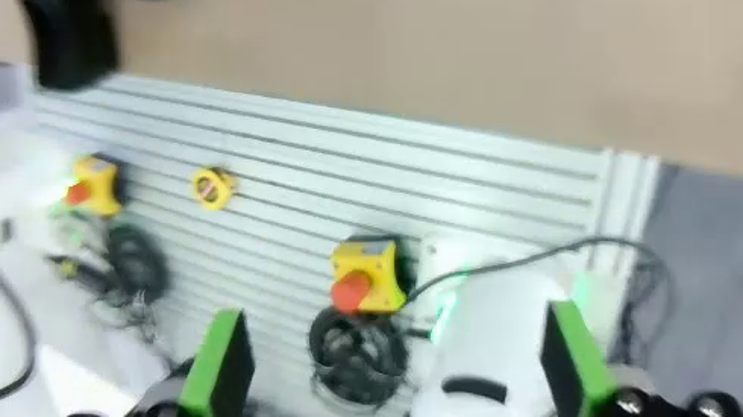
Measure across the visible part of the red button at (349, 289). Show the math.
Physical size ≈ 5.1 cm
Opposite edges: (338, 308), (362, 271)
Apparent size = √((362 - 338)² + (308 - 271)²) = 44 px
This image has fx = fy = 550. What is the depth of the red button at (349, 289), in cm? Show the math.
Distance = focal length × physical size / apparent size = 550 × 5.1 / 44 = 63.8 cm
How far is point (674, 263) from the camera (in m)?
1.26
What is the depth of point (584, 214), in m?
0.57
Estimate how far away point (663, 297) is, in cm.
129.6
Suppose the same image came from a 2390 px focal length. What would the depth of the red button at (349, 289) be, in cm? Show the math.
Distance = focal length × physical size / apparent size = 2390 × 5.1 / 44 = 277.0 cm
